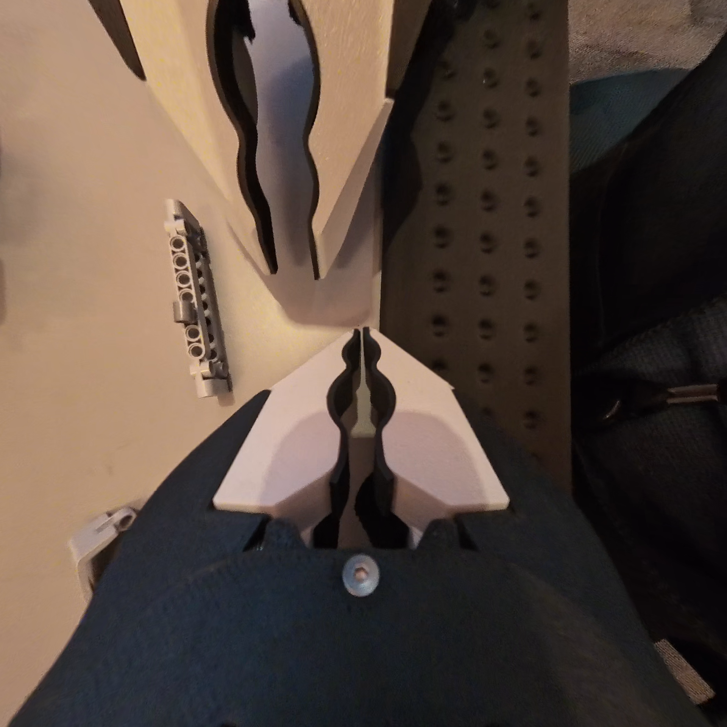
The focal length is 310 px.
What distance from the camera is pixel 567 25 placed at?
0.532ft

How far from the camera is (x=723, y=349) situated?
11.5 cm

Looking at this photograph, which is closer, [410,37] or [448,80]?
[410,37]

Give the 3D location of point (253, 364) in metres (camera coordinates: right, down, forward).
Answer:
(-0.057, 0.000, 0.157)

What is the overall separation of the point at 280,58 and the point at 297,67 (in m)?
0.01

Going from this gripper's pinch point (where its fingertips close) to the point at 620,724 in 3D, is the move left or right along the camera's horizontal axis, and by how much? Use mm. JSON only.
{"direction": "right", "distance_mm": 30}

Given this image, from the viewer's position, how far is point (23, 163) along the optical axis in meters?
0.15

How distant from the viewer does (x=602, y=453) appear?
155mm

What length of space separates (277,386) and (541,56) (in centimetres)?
21.7

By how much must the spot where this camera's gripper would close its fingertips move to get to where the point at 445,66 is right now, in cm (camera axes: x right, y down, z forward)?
(4.2, -13.6, 0.4)

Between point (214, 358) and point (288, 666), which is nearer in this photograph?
point (288, 666)

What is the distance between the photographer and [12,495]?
0.14 meters

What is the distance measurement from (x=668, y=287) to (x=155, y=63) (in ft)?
0.61

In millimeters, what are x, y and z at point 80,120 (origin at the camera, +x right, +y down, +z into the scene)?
(-143, -123, 154)

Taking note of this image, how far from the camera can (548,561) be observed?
2.15 inches

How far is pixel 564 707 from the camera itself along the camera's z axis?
0.04 m

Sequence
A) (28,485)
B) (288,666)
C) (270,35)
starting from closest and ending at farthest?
(288,666)
(28,485)
(270,35)

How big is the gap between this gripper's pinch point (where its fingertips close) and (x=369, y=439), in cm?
5.6

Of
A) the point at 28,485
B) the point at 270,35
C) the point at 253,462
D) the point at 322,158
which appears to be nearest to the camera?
the point at 253,462

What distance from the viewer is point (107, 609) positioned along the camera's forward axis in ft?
0.16

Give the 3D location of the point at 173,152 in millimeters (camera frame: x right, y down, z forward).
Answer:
(-99, -110, 159)

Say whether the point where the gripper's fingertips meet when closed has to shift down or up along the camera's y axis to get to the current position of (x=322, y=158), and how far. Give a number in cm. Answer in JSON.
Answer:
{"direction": "up", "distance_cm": 4.7}

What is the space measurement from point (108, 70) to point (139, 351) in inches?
5.76

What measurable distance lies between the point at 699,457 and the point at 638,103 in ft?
1.11

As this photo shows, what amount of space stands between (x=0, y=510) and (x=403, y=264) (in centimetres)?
22.2

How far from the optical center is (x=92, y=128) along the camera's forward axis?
0.508ft
